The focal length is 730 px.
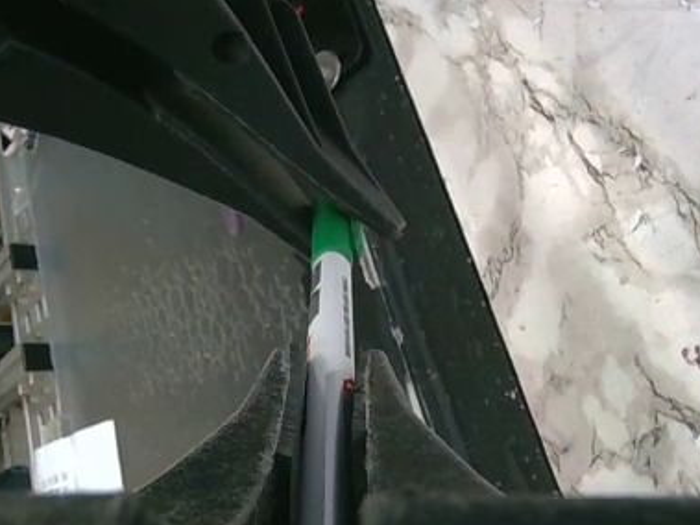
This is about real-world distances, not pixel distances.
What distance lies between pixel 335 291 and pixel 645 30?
9.30 inches

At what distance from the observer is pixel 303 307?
474mm

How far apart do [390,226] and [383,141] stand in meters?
0.239

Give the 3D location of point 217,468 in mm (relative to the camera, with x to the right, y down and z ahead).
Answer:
(-16, 25, 88)

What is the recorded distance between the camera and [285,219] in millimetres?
199

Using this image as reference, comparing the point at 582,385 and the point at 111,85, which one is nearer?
the point at 111,85

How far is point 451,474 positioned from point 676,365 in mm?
253

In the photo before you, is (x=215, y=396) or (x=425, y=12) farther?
(x=215, y=396)

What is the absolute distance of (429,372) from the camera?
400 millimetres

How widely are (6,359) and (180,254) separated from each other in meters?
0.312

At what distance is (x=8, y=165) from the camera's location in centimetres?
87.1

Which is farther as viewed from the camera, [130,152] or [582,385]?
[582,385]

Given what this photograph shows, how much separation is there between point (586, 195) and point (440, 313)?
0.104m

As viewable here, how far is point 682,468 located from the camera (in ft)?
0.983

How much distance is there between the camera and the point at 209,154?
0.181 meters

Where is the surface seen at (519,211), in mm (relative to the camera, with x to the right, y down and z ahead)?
(86, -26, 366)

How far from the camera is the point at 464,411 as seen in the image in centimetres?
38.1

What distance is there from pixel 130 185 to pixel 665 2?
0.479 m

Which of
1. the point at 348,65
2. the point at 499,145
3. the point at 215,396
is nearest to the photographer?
the point at 499,145

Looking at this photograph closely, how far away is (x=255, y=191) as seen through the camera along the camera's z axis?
192 millimetres

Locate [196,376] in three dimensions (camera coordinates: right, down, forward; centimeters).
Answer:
(-11.7, 8.7, 55.9)

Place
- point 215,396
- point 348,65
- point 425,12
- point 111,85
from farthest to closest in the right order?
point 215,396 > point 348,65 > point 425,12 > point 111,85

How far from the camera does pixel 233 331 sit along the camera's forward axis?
528mm
